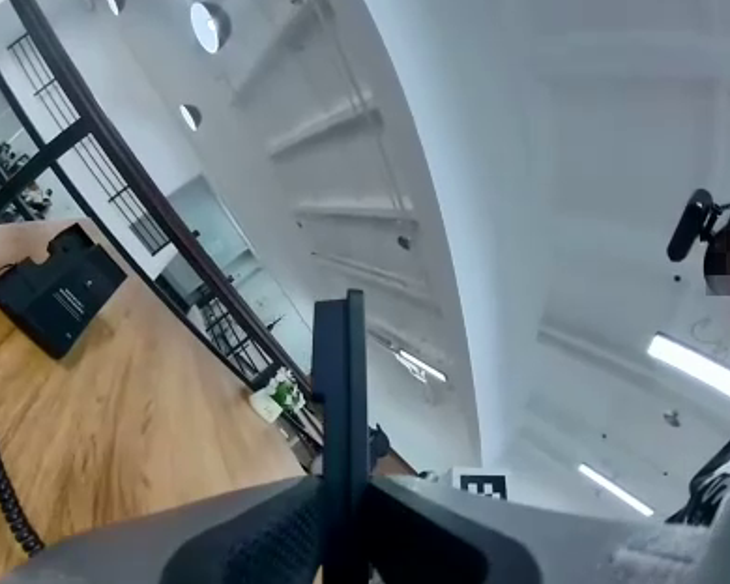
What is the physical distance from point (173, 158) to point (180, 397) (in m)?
5.993

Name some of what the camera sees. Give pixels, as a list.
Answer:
- black handset (62,298)

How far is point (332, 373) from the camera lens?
10.8 cm

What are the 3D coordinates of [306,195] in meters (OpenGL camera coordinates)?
(-1.209, 2.054, -5.800)

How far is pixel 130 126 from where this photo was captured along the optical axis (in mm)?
3846

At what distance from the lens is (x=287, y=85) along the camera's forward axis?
3.907 metres

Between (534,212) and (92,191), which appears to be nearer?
(534,212)

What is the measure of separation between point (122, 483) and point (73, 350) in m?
0.198

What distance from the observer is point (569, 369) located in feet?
10.270

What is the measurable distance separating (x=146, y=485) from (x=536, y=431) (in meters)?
5.346

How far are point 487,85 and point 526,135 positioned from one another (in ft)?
1.936

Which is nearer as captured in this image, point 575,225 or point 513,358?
point 575,225

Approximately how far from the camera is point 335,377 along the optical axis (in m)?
0.108

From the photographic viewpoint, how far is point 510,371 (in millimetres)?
2981

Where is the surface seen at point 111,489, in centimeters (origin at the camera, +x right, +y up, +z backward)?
(-24.3, -18.5, -16.8)

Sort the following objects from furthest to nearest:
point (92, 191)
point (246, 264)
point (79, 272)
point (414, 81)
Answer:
point (246, 264)
point (92, 191)
point (414, 81)
point (79, 272)

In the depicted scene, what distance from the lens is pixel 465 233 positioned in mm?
1809

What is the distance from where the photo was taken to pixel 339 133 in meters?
3.940
